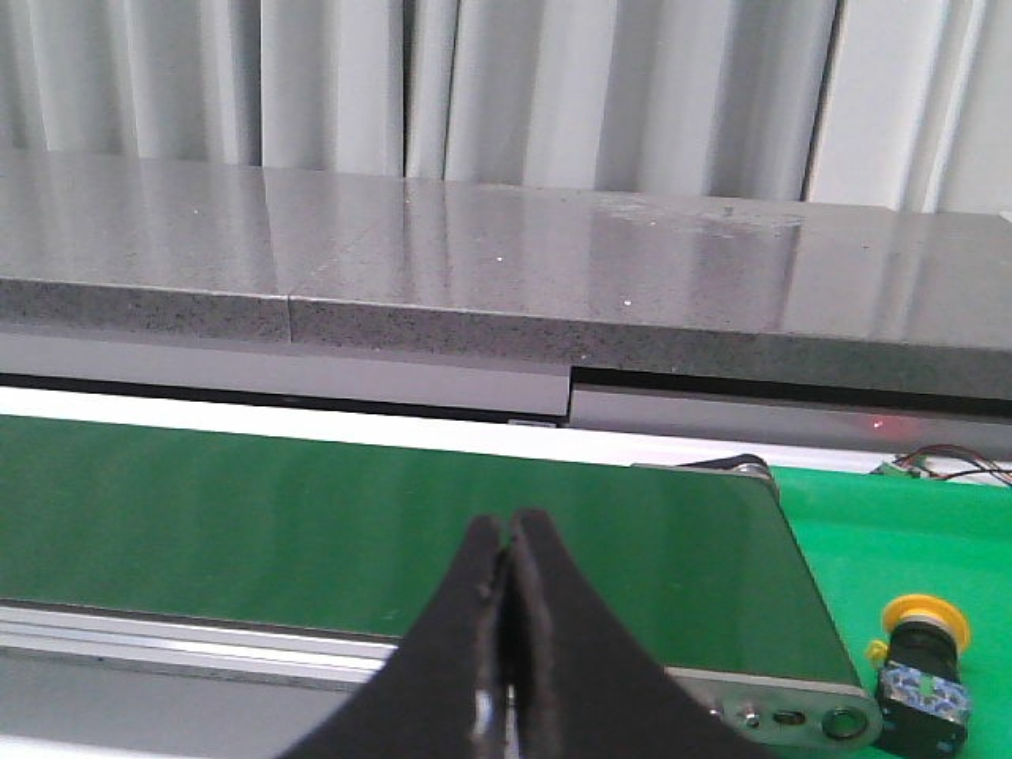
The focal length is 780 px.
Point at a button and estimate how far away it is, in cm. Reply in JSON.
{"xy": [922, 669], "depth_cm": 35.2}
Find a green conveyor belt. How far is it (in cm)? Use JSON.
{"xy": [396, 522], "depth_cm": 37.1}
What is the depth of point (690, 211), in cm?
103.0
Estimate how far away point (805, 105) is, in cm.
109.8
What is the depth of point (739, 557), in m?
0.359
